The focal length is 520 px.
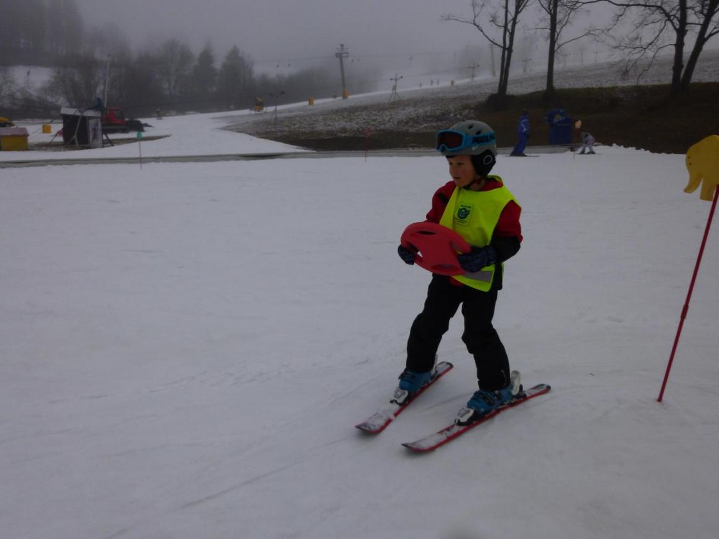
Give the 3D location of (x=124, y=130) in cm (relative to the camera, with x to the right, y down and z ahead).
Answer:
(-1727, -1023, 3895)

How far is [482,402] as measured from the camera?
3.52 metres

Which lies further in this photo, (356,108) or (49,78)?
(49,78)

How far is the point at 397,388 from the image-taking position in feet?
12.6

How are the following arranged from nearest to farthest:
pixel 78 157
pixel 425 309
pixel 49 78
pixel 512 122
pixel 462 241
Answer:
pixel 462 241, pixel 425 309, pixel 78 157, pixel 512 122, pixel 49 78

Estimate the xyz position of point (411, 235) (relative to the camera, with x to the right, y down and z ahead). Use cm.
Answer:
(33, -21, 331)

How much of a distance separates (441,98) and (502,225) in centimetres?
4586

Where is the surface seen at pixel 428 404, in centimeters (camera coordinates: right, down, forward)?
(51, 99, 382)

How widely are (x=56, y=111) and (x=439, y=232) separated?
243 ft

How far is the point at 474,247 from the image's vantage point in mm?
3224

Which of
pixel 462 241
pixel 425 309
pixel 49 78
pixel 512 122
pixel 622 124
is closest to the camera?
pixel 462 241

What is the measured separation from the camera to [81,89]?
6799 centimetres

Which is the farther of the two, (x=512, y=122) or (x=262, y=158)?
(x=512, y=122)

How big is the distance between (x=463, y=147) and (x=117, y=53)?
91.7 metres

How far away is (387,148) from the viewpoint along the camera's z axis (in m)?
26.9

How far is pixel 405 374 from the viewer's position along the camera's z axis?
3849mm

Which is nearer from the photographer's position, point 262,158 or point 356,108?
point 262,158

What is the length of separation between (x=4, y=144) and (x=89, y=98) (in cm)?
4520

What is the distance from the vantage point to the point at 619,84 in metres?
38.4

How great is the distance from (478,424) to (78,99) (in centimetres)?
7606

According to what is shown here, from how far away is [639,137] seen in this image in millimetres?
23479

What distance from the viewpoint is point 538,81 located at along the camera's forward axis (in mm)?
50803

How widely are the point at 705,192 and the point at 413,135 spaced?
2953 cm
